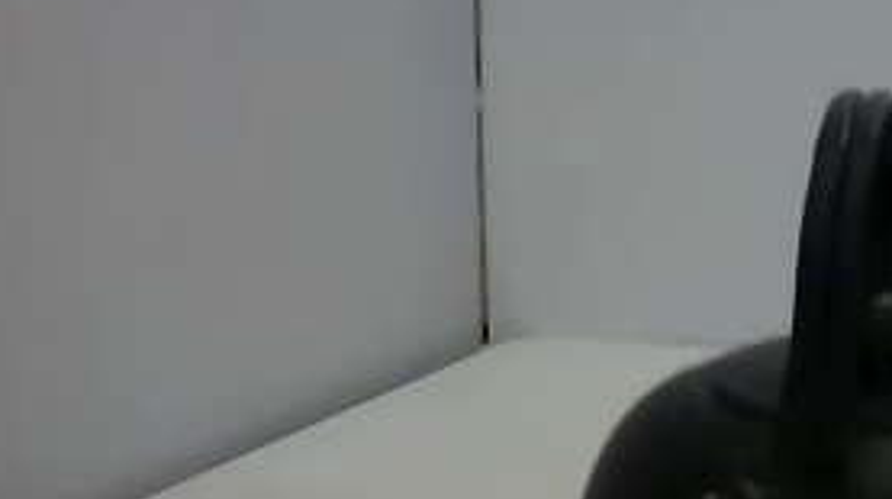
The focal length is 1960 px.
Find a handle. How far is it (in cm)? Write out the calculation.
Pixel: (861, 214)
Edges: (833, 461), (877, 93)
Span in the image = sqrt((877 - 833)^2 + (461 - 93)^2) = 371 px
Real span: about 8.0 cm
Distance = focal length * real span / span in the image = 1960 * 8.0 / 371 = 42.3 cm
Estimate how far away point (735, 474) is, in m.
0.434
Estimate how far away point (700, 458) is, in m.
0.444
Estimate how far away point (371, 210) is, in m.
0.891
